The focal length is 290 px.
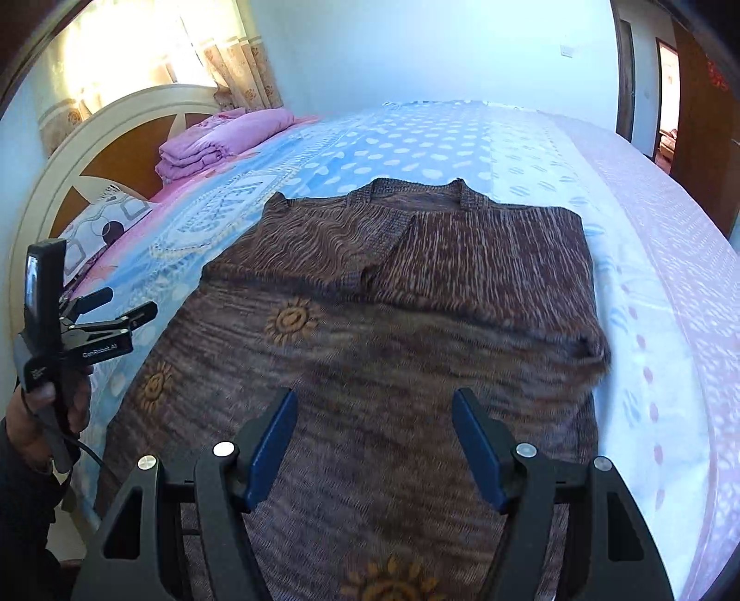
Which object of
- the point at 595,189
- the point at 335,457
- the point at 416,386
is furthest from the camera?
the point at 595,189

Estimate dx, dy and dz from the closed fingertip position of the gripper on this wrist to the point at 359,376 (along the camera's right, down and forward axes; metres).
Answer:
(-0.011, 0.002, 0.049)

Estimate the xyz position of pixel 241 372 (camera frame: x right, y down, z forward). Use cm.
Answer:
(-10.4, 4.4, 20.1)

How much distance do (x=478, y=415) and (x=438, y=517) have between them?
7.5 cm

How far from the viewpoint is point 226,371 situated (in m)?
0.204

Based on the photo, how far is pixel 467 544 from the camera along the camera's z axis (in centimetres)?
10.1

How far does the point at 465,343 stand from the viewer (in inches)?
7.06

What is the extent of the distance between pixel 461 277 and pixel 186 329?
0.888 ft

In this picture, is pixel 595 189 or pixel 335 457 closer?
pixel 335 457

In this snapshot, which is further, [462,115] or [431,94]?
[431,94]

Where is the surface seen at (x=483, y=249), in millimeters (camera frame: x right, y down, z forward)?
(97, -59, 232)

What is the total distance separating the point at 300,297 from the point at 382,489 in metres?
0.172

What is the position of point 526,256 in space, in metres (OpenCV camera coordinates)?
(0.135, -0.053, 0.220)

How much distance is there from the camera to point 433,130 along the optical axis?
1.859 ft

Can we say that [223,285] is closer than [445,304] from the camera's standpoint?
No

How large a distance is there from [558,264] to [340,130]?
0.756 m

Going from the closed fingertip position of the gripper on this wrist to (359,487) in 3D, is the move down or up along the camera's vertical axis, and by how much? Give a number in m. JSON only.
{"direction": "down", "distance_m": 0.056}

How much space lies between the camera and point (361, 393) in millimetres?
170

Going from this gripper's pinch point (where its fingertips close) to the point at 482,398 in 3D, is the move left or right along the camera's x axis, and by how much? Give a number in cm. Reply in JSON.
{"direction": "right", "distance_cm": 6.2}

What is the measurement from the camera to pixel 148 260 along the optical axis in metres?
0.393

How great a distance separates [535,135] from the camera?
0.493 m

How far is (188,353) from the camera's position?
0.225 metres

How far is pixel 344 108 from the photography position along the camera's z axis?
1758mm

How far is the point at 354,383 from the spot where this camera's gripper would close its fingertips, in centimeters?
4.8

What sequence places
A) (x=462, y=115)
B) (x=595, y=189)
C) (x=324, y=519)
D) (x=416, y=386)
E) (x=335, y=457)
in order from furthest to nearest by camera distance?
(x=462, y=115) → (x=595, y=189) → (x=416, y=386) → (x=335, y=457) → (x=324, y=519)

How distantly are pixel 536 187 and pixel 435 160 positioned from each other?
0.178 meters

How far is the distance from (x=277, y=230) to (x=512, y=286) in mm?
271
